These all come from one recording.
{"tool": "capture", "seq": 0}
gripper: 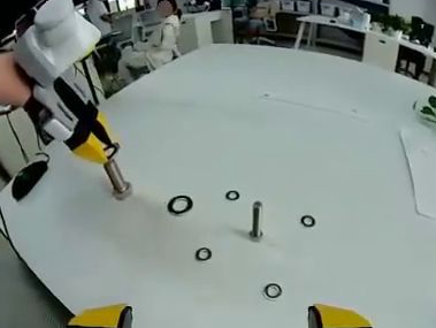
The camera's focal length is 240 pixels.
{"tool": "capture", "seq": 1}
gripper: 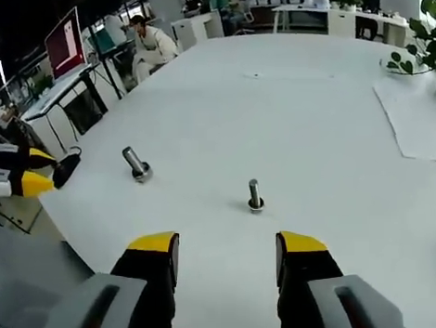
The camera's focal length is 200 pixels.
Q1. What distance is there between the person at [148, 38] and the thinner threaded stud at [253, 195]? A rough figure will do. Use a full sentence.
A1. The distance of the person at [148, 38] from the thinner threaded stud at [253, 195] is about 2555 millimetres.

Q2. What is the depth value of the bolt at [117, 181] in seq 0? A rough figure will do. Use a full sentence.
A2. From where the picture was taken, the bolt at [117, 181] in seq 0 is about 343 millimetres away.

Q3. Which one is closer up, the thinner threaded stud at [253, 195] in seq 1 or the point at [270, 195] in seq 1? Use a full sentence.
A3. Between the thinner threaded stud at [253, 195] in seq 1 and the point at [270, 195] in seq 1, the lens is nearest to the thinner threaded stud at [253, 195] in seq 1.

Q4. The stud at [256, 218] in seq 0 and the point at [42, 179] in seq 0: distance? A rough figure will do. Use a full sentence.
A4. The 3D distance between the stud at [256, 218] in seq 0 and the point at [42, 179] in seq 0 comes to 471 millimetres.

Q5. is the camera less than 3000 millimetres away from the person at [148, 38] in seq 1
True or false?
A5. true

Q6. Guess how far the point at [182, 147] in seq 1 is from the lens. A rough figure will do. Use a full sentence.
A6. The point at [182, 147] in seq 1 appears at a camera distance of 376 millimetres.

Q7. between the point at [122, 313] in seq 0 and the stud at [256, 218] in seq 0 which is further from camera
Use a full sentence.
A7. Of the point at [122, 313] in seq 0 and the stud at [256, 218] in seq 0, the camera is farther from the stud at [256, 218] in seq 0.

